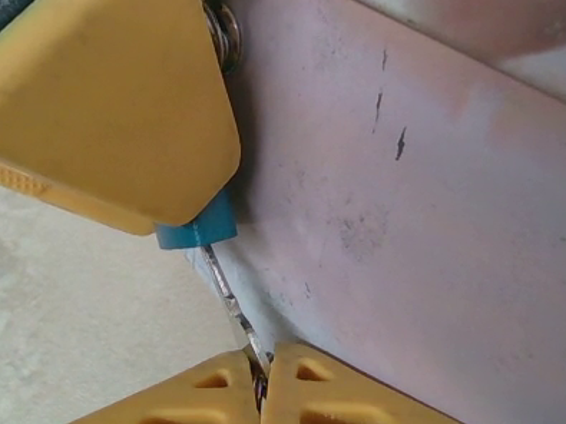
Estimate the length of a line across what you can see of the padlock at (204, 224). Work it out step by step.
True size ≈ 1.3 cm
Edges: (160, 247), (233, 210)
Size in pixels = √((233 - 160)² + (247 - 210)²) = 82 px
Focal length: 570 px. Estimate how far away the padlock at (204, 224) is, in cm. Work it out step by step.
Depth = focal length · true size / size in pixels = 570 · 1.3 / 82 = 9.0 cm
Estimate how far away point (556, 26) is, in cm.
4.7
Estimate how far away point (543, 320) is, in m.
0.053
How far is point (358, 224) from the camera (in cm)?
7.3
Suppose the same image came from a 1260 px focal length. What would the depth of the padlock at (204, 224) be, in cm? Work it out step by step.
Depth = focal length · true size / size in pixels = 1260 · 1.3 / 82 = 20.0 cm
